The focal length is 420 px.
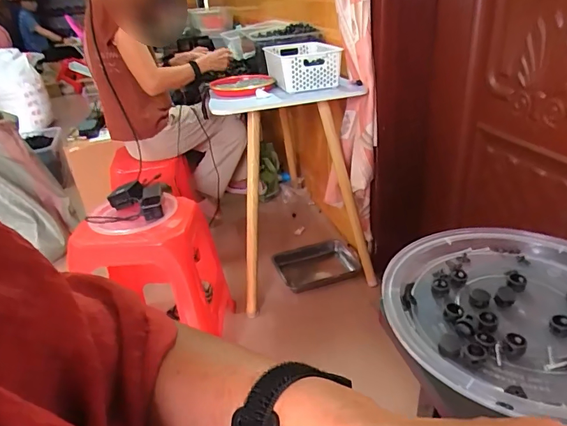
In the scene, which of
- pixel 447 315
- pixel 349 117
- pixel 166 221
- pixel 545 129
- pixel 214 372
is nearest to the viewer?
pixel 214 372

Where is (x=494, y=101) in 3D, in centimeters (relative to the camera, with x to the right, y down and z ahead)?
(57.7, -30.5, 116.0)

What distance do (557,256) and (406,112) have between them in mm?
1392

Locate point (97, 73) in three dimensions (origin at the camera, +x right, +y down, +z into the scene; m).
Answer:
(-0.613, -0.462, 1.405)

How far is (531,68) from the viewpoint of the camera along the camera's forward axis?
39.54 inches

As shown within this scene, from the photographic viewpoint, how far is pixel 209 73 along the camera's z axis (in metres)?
1.509

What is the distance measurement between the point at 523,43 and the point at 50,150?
7.081ft

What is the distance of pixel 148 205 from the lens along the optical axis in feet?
3.665

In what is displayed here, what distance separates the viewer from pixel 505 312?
37.6 cm

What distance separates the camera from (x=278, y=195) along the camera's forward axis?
2.185m

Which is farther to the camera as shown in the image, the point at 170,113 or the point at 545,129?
the point at 170,113

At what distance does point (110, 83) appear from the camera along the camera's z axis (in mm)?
1371

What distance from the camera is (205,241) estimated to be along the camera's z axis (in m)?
1.381

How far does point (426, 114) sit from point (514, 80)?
71.6 cm

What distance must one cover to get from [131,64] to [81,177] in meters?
0.671

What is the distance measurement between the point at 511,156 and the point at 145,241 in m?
0.977

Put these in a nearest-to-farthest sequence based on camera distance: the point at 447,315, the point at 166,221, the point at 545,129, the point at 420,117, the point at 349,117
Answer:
the point at 447,315 < the point at 545,129 < the point at 166,221 < the point at 349,117 < the point at 420,117

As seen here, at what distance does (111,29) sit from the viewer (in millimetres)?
1232

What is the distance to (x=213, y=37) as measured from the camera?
2.389 meters

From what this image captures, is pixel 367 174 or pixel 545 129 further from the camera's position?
pixel 367 174

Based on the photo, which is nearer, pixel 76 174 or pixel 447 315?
pixel 447 315

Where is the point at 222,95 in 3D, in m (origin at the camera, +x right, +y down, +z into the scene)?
(-0.192, -0.369, 1.335)

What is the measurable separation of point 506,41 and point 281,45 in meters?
0.726
